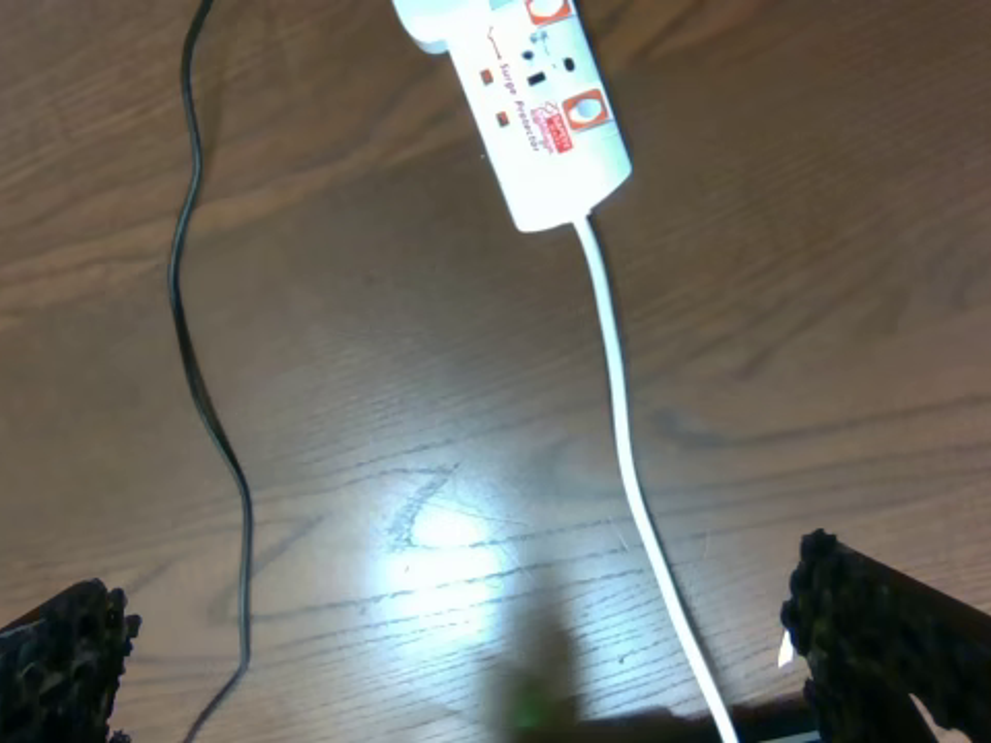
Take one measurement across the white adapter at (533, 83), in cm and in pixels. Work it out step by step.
Physical size ~ 6.4 cm
Endpoints: (474, 116), (589, 52)
Size in pixels = sqrt((589 - 474)**2 + (116 - 52)**2) = 132 px
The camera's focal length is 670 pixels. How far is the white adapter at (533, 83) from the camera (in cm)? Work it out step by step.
Distance = focal length * physical size / size in pixels = 670 * 6.4 / 132 = 32.5 cm
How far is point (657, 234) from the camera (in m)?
0.360
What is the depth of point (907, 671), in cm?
7.1
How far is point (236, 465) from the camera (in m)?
0.421
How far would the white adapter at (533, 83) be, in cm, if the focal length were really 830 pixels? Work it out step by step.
Distance = focal length * physical size / size in pixels = 830 * 6.4 / 132 = 40.2 cm
